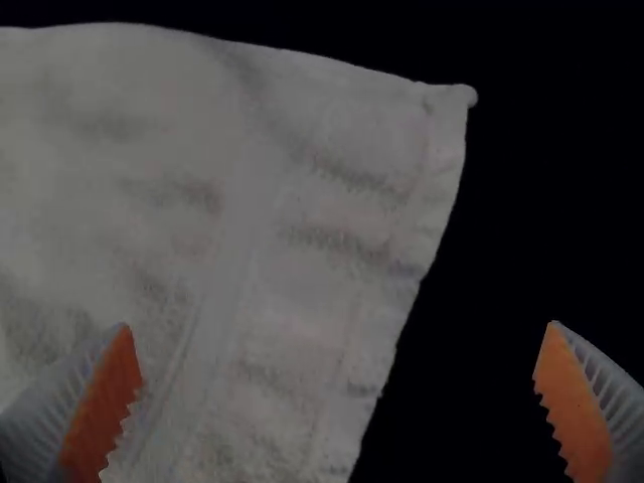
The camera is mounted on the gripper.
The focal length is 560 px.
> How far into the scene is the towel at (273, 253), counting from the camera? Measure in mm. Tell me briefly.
Seen from the camera, the towel at (273, 253) lies at a depth of 223 millimeters.
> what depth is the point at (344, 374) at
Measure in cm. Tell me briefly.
In camera coordinates, the point at (344, 374) has a depth of 20.4 centimeters.
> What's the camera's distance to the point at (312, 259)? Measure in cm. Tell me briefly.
The camera is separated from the point at (312, 259) by 21.6 centimeters.
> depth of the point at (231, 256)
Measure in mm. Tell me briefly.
The depth of the point at (231, 256) is 230 millimeters.
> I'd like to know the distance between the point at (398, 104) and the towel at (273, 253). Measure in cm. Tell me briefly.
The 3D distance between the point at (398, 104) and the towel at (273, 253) comes to 8.4 centimeters.
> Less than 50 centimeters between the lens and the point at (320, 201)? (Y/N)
Y
